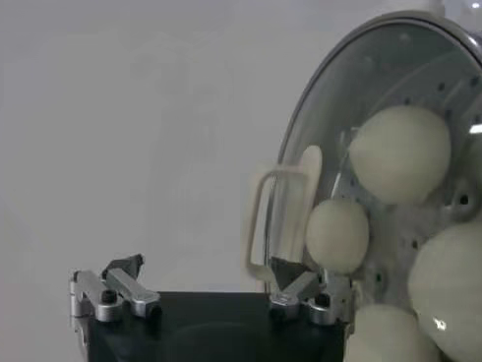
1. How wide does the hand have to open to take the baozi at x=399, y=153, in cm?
Roughly 6.5 centimeters
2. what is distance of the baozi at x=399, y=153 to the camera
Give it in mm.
Roughly 223 millimeters
